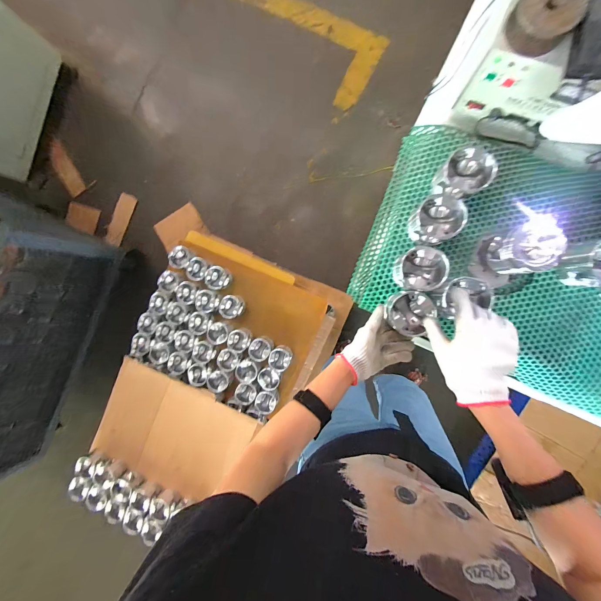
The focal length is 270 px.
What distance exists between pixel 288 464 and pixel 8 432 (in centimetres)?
133.6

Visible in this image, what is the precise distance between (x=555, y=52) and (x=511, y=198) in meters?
0.21

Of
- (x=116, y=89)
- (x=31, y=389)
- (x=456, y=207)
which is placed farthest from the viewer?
(x=116, y=89)

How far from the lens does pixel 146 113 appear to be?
137.0cm

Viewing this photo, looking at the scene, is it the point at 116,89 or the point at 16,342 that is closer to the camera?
the point at 16,342

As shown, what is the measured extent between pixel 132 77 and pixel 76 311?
1400 millimetres

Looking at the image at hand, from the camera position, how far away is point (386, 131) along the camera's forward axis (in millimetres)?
1233

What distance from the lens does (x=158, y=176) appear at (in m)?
1.35

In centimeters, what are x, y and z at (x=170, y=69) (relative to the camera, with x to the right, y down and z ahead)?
(-58.8, -104.7, 123.7)

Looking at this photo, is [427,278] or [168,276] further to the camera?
[168,276]

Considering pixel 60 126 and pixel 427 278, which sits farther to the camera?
pixel 60 126

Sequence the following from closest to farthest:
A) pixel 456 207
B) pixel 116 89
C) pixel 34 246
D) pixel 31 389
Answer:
1. pixel 456 207
2. pixel 34 246
3. pixel 31 389
4. pixel 116 89

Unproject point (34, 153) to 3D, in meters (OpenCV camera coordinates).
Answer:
(-1.343, -0.742, 1.375)

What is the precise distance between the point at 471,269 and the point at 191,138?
4.653 ft

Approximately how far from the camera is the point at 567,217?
1.626 feet

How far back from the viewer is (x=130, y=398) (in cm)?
105.9

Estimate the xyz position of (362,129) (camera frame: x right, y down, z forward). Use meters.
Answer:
(0.284, -0.774, 1.237)

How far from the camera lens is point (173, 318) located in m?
1.01

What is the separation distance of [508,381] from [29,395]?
1616 millimetres

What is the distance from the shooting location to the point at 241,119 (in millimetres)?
1464

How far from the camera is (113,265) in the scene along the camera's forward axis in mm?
1222

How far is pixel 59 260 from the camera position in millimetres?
988

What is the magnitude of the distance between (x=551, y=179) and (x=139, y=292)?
162.4cm
